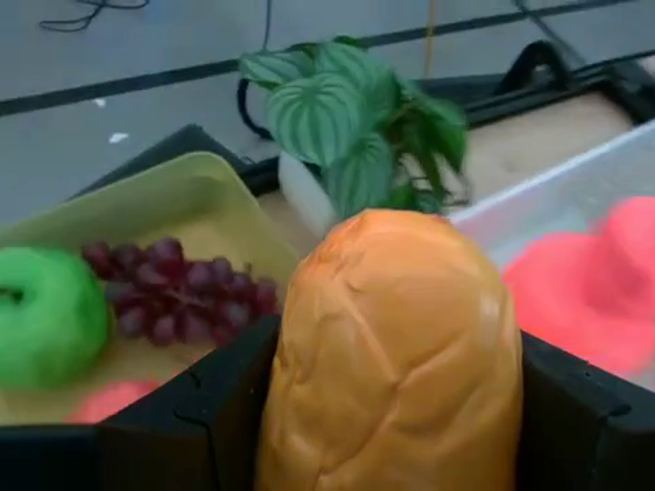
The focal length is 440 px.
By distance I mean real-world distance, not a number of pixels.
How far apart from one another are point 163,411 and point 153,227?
27.1 cm

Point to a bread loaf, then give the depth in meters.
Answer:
(392,356), 0.068 meters

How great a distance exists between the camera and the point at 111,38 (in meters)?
1.768

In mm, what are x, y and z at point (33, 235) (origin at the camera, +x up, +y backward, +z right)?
(6, -255, -171)

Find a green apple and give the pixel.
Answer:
(21, 325)

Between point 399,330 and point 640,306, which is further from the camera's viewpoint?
point 640,306

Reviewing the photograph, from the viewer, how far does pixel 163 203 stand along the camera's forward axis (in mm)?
299

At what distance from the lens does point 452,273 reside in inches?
2.89

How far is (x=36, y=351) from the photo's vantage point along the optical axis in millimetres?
222

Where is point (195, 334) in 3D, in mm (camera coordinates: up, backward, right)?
(-53, -260, -78)

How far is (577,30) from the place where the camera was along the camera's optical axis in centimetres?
242.2

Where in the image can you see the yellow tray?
[183,198]

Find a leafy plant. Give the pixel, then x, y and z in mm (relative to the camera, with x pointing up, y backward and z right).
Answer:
[345,123], at (66, -240, 10)

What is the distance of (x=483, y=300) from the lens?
0.073m

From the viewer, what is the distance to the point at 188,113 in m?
1.635

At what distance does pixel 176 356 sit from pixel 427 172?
0.201 metres

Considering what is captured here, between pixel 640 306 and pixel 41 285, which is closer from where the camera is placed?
pixel 640 306

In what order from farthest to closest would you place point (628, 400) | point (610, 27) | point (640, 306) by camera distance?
point (610, 27) → point (640, 306) → point (628, 400)

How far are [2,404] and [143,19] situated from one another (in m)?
2.014

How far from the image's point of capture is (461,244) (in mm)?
81

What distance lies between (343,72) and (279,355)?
20.7 cm
